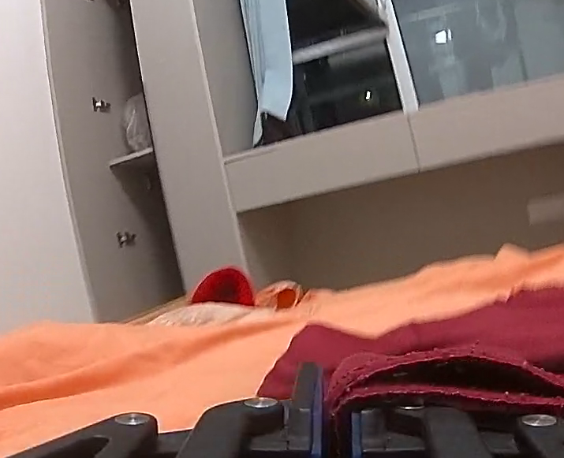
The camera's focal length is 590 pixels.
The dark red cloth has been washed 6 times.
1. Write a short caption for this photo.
A robotic gripper grasps a maroon cloth above an orange bedspread.
2. Which lies at a shorter distance from the camera: the sill @ 499,117 or the surface at 297,24?
sill @ 499,117
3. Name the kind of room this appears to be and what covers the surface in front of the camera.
It appears to be a bedroom, with orange fabric spread over the surface in front of the camera.
4. I'd like the distance from the camera to the surface at 17,187. I need it in m. Digits only.
2.0
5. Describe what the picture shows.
A black gripper holds a dark red cloth over rumpled orange fabric, with a red object further back, an open cabinet on the left and a window with a light blue curtain behind.
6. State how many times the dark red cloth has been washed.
The dark red cloth has been washed 6 times.
